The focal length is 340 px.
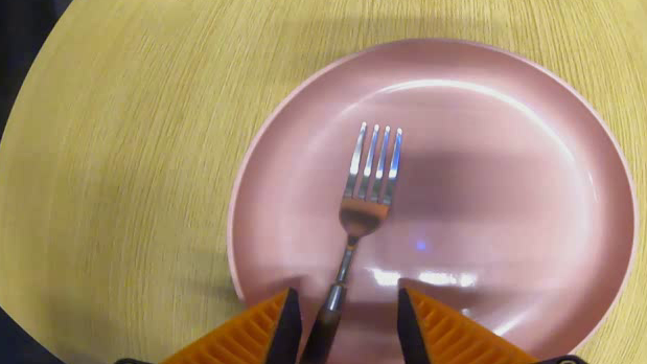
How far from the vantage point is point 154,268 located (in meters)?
0.209

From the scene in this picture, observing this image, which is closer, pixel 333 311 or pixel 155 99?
pixel 333 311

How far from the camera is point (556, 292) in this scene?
144 millimetres

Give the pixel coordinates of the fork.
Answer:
(357, 218)

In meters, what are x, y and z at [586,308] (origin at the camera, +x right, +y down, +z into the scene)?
(0.132, 0.078, 0.126)

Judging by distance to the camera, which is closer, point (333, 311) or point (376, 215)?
point (333, 311)

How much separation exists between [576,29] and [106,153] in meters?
0.381

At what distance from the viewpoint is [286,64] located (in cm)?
22.1

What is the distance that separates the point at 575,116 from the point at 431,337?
14.8 cm

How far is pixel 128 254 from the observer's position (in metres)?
0.217

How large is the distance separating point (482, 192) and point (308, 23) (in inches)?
7.06

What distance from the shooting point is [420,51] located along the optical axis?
0.170 meters

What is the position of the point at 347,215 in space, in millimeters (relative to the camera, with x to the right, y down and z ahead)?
(12, 20, 174)

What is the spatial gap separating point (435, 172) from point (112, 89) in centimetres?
27.6

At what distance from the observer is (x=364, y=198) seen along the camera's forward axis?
6.91 inches

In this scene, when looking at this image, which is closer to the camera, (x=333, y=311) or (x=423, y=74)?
(x=333, y=311)

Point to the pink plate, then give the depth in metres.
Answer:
(509, 186), 0.165 metres

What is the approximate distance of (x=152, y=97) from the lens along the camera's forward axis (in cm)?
24.1

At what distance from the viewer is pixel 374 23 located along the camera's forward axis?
0.213 metres
